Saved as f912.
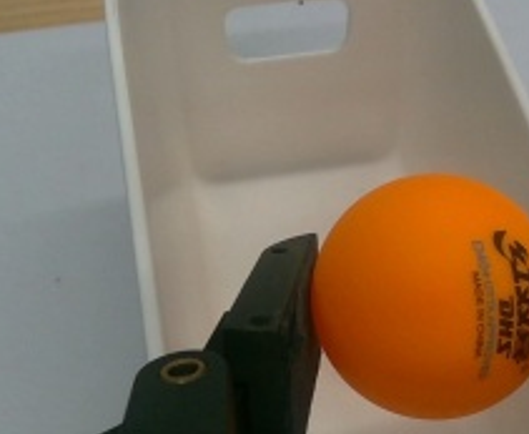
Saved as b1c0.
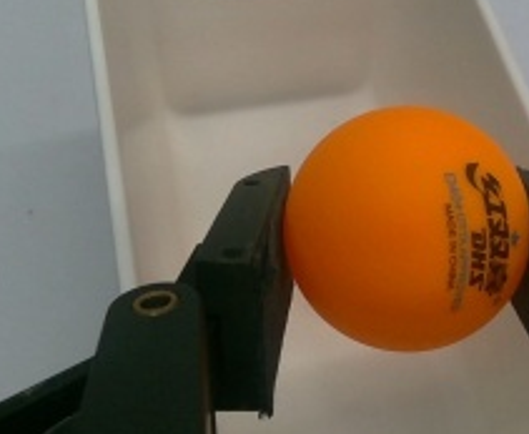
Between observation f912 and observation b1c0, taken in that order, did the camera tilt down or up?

Down.

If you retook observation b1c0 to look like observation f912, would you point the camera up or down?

Up.

